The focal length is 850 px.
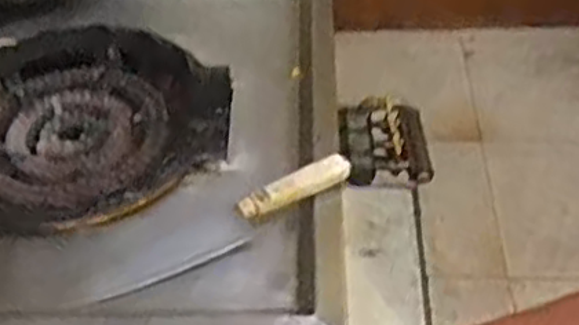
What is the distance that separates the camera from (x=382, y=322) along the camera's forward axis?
67.61 inches

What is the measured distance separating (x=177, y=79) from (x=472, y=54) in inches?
60.51

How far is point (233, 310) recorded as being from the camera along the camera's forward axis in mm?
775

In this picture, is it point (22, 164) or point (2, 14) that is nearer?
point (22, 164)

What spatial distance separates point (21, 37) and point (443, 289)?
3.532 feet

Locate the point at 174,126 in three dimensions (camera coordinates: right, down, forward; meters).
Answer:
(-0.135, -0.043, 0.991)

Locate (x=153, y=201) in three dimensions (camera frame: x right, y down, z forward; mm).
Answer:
(-146, 42, 910)

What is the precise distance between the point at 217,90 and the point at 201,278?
0.931 ft

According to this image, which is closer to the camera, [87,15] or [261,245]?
[261,245]

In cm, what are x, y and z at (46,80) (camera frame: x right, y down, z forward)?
(-30.5, -10.3, 104.8)

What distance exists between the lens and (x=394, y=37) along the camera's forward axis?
2418 mm

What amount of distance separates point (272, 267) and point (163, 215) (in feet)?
0.461

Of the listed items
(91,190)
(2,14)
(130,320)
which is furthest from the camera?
(2,14)

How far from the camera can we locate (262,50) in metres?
1.223

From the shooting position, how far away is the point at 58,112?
101.2cm

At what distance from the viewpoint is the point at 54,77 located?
1052 mm

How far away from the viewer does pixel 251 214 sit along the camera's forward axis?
0.840m

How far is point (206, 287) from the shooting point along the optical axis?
0.803 metres

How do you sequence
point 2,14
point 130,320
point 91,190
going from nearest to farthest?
1. point 130,320
2. point 91,190
3. point 2,14

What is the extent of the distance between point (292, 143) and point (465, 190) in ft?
3.297

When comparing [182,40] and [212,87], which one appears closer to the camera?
[212,87]

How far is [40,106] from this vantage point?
1.017 meters

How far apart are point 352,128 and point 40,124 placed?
1.210 ft
